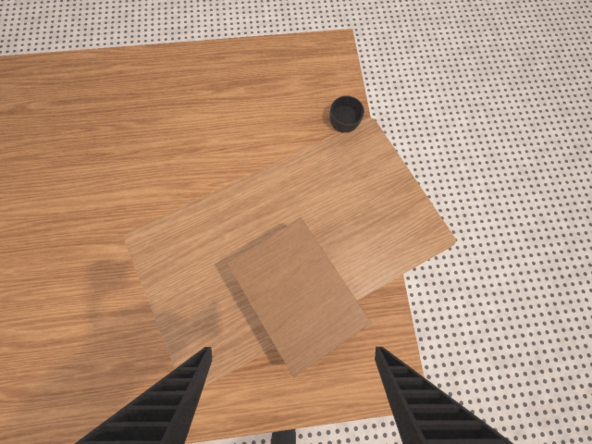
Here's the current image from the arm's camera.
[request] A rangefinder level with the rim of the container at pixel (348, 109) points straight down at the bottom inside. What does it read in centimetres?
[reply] 2.4
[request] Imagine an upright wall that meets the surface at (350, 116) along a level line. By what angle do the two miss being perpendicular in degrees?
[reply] 0
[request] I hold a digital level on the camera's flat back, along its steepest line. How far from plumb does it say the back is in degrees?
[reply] 75
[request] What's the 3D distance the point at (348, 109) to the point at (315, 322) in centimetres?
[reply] 39.2
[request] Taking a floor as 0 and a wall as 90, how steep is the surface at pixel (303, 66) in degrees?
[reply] 0
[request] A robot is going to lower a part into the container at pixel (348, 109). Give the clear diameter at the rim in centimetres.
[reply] 5.7
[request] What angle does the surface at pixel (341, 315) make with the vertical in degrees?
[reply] 90
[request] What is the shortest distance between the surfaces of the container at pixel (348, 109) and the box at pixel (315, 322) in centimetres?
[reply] 20.0
